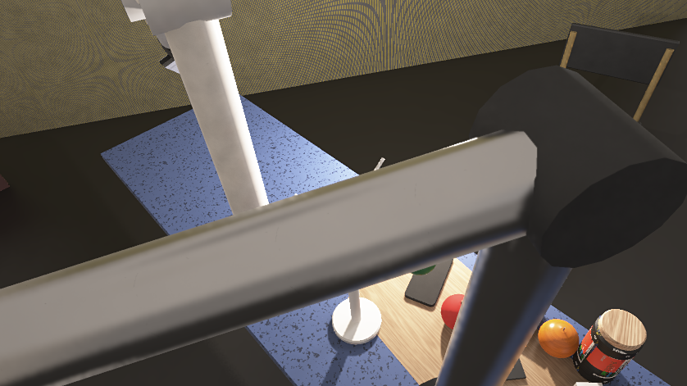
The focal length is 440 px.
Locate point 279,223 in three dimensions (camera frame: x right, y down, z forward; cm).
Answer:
(-3.7, 1.8, 25.3)

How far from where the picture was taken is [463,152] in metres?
0.260

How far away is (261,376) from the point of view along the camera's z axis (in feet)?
5.873

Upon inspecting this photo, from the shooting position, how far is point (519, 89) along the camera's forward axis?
27.7 cm

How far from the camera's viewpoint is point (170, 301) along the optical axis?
244mm

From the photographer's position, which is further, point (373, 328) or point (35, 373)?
point (373, 328)

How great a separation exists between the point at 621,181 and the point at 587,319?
1945 mm

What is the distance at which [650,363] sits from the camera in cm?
170.7

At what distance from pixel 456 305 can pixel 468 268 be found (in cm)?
16.1

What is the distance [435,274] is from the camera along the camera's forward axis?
0.993m

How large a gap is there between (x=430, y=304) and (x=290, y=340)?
308 mm

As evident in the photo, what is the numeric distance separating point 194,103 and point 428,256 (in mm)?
515

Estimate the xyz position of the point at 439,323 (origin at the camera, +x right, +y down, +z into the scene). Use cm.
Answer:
(20.3, 27.5, 91.8)

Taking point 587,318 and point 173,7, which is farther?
point 587,318

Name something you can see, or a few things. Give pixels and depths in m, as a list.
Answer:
- phone (428, 284): 0.976 m
- jar (609, 346): 0.721 m

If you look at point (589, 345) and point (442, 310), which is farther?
point (442, 310)

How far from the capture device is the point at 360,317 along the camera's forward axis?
910 mm

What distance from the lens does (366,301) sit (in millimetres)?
952
